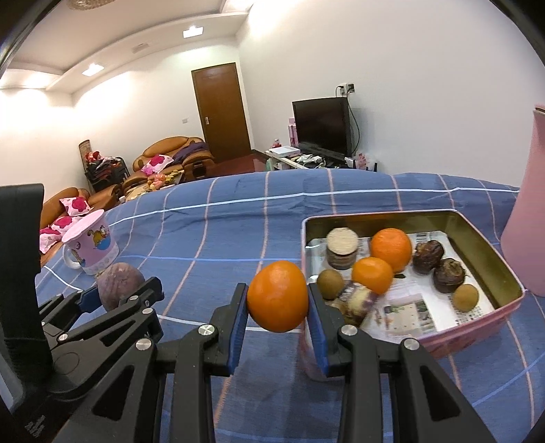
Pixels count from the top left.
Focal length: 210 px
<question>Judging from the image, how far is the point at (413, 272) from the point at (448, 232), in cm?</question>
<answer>About 9.3 cm.</answer>
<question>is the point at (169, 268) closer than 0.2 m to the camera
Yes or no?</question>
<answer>No.</answer>
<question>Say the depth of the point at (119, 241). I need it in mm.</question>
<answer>About 341 mm.</answer>
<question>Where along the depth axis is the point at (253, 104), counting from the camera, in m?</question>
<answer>About 3.495 m.</answer>
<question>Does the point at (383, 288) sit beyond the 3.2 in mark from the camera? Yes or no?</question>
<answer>Yes.</answer>
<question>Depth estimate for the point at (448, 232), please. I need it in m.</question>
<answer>About 0.206 m.</answer>
